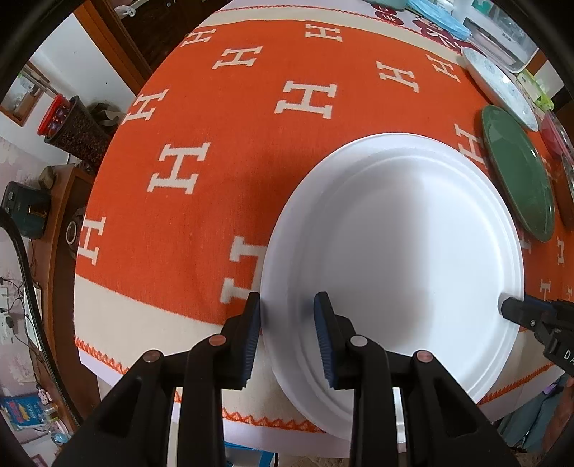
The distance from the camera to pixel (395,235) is 5.2 inches.
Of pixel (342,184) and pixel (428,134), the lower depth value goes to pixel (342,184).
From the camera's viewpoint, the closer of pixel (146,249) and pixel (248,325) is pixel (248,325).
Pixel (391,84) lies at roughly 6.3 inches from the camera.
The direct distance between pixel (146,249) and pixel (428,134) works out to 10.0 inches.
